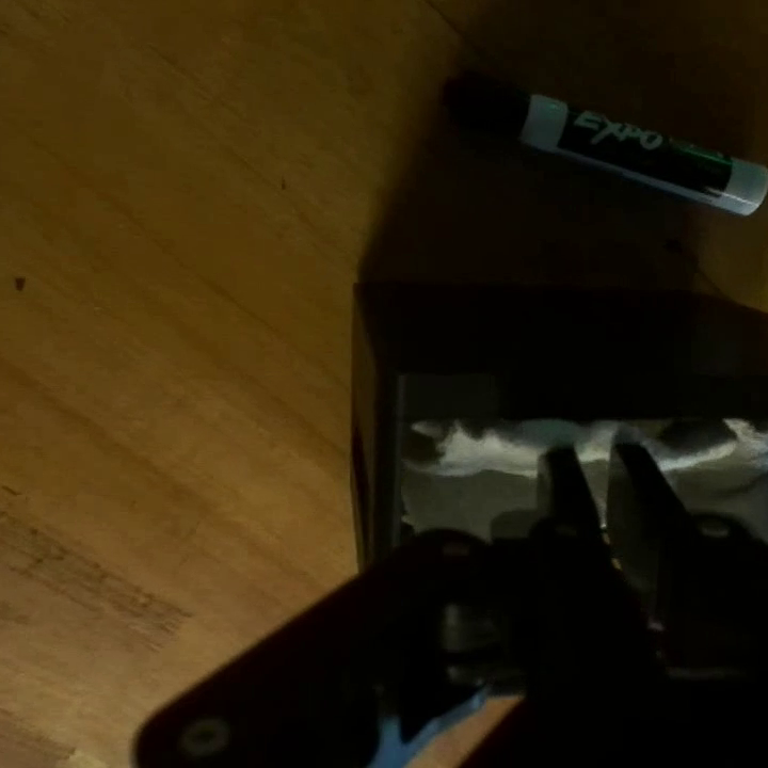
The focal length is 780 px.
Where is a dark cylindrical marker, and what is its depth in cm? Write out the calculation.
Pixel: (715, 179)
Edges: (445, 92), (764, 194)
Size in pixels = sqrt((764 - 445)^2 + (194 - 92)^2) = 335 px
Real size: about 12.0 cm
Distance from the camera = focal length * real size / size in pixels = 780 * 12.0 / 335 = 27.9 cm
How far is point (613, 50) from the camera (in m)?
0.278
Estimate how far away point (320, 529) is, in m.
0.309
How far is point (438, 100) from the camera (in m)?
0.273
